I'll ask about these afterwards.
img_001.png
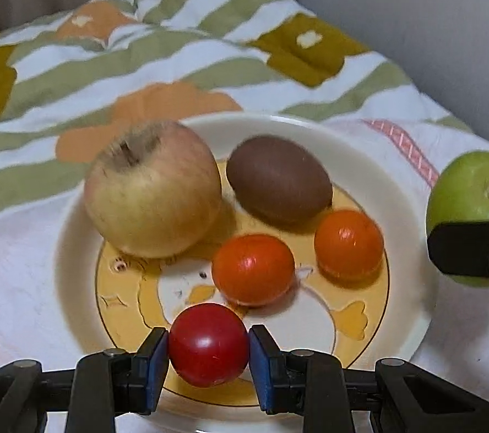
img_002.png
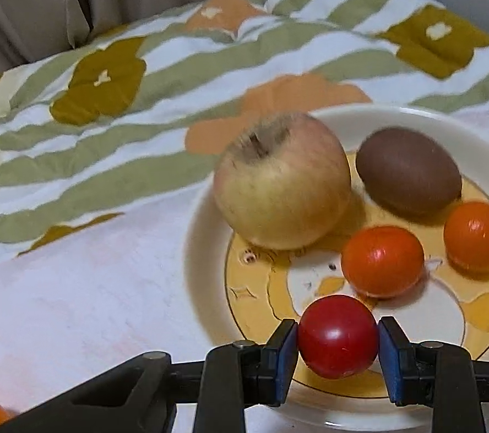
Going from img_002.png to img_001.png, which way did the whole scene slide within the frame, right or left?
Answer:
left
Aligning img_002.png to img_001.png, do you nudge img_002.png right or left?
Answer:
left
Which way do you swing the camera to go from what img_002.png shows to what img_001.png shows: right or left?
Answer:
right
